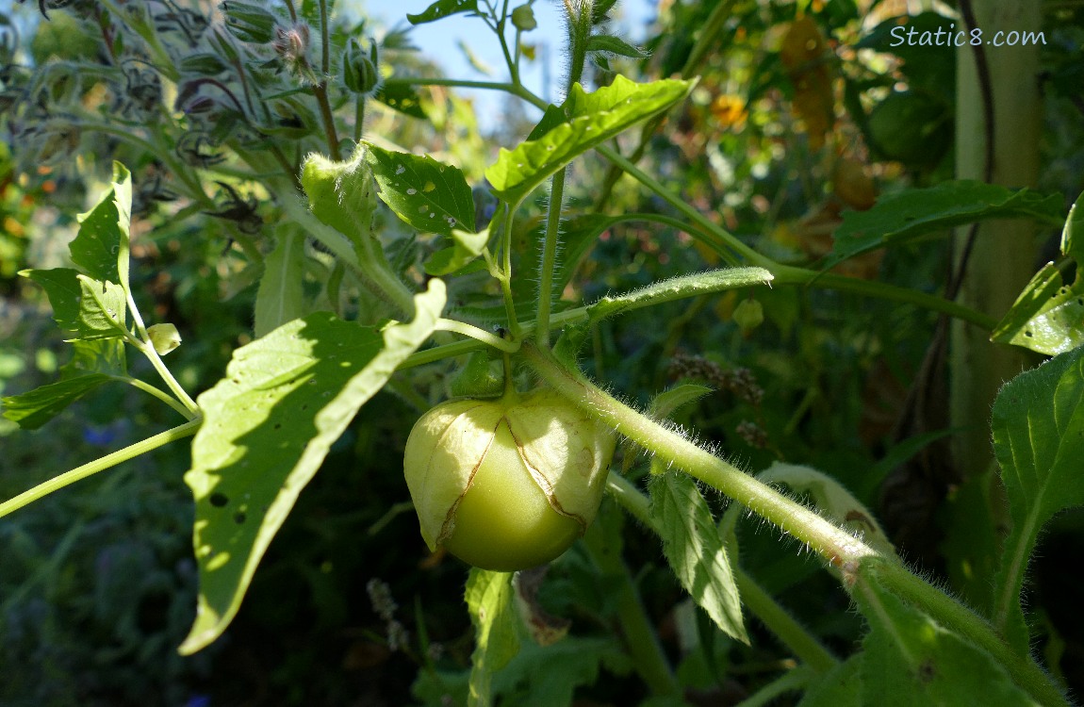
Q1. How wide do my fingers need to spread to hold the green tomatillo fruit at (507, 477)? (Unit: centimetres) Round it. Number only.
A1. 4

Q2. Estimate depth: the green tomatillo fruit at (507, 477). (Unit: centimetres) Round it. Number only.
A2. 21

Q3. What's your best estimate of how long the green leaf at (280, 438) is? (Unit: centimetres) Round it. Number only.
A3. 7

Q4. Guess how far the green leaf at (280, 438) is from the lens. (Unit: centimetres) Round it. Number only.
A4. 17

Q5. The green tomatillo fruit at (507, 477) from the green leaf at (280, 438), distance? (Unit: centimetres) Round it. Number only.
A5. 5

